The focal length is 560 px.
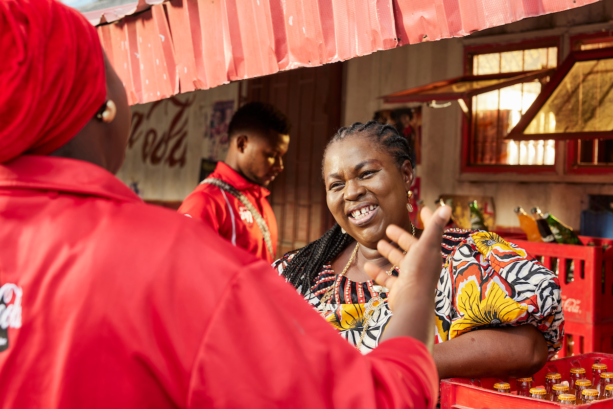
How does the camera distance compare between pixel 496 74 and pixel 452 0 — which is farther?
pixel 496 74

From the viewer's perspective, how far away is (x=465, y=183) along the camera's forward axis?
5402 millimetres

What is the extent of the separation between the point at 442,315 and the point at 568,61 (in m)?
2.44

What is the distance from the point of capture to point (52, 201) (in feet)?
2.65

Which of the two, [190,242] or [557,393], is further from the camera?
[557,393]

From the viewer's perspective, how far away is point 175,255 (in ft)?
2.47

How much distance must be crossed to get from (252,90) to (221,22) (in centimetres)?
416

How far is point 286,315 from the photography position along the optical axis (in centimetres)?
79

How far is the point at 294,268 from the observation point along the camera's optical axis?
2.31m

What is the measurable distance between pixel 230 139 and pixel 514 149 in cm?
271

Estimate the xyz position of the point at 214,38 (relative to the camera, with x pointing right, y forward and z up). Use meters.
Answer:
(-0.48, 2.94, 0.87)

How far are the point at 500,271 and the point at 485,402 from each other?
44cm

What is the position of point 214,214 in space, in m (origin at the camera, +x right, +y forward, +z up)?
(-0.57, 3.46, -0.06)

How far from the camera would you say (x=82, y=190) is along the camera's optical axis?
2.65 ft

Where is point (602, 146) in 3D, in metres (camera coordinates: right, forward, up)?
(2.48, 4.71, 0.48)

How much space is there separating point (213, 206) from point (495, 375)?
2183 mm

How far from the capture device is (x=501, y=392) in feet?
4.77

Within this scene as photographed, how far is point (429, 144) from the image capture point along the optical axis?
5648 mm

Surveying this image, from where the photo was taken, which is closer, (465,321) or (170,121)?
(465,321)

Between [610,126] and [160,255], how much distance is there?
125 inches

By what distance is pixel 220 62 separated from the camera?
2.94m

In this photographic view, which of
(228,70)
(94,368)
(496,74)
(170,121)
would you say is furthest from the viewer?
(170,121)

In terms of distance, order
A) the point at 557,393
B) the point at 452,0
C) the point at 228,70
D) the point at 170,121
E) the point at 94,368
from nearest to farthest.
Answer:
1. the point at 94,368
2. the point at 557,393
3. the point at 452,0
4. the point at 228,70
5. the point at 170,121
